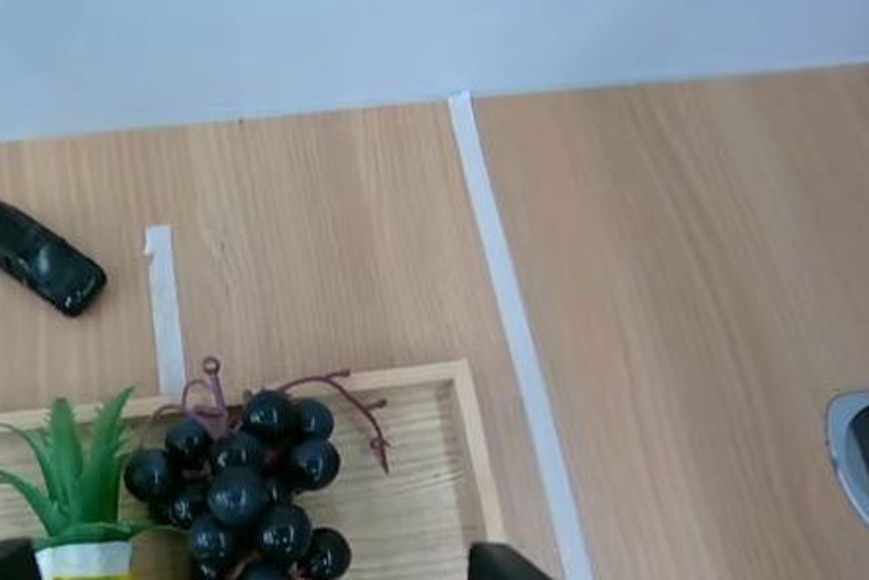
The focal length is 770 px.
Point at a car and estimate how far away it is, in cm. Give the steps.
Location: (18, 246)
Endpoints: (18, 278), (49, 230)
Apparent size = sqrt((49 - 18)**2 + (278 - 230)**2) = 57 px
Actual size ~ 2.6 cm
Depth = focal length * actual size / apparent size = 770 * 2.6 / 57 = 35.1 cm
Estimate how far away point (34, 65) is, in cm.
34.0
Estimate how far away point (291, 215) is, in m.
0.380
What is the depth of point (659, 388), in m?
0.366
